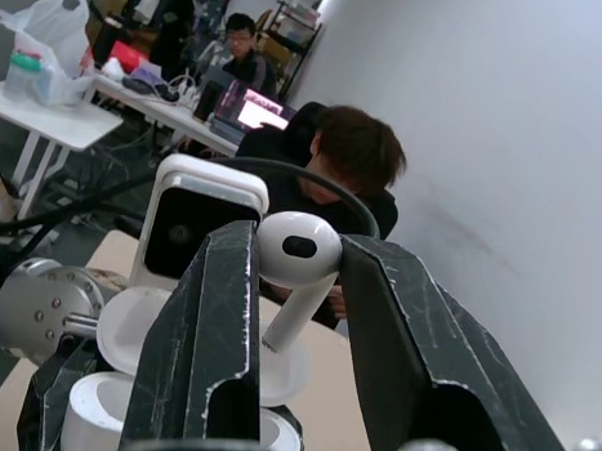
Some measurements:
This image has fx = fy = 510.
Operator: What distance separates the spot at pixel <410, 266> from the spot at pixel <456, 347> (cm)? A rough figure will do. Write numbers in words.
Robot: Two centimetres
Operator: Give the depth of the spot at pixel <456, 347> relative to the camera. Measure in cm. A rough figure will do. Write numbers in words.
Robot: Seven centimetres
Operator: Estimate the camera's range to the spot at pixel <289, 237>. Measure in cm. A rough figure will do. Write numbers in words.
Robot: Ten centimetres
